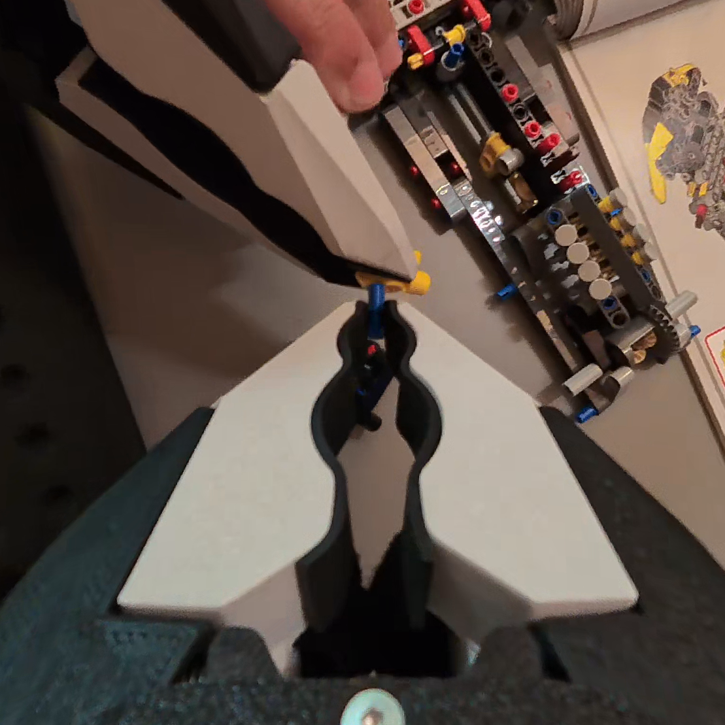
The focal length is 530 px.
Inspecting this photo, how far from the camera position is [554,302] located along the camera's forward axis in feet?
0.758

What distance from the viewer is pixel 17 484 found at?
0.183m

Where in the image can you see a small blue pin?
(376,301)

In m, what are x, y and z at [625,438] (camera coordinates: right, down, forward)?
(0.122, 0.034, 0.235)

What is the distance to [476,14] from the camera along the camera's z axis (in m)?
0.205

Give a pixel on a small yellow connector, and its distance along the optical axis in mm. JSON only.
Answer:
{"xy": [418, 283], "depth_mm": 156}

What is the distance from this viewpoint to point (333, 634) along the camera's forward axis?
0.214 metres

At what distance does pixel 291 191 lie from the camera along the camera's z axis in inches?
4.92

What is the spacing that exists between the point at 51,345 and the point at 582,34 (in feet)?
0.842

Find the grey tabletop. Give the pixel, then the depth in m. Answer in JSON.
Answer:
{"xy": [189, 278], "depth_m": 0.213}

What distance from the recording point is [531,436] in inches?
3.46

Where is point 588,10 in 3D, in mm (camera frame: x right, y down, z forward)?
(95, -145, 213)

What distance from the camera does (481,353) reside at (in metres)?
0.228

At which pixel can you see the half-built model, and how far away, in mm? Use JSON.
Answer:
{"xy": [523, 168], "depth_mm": 212}

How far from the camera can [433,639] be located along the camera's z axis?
0.717 feet
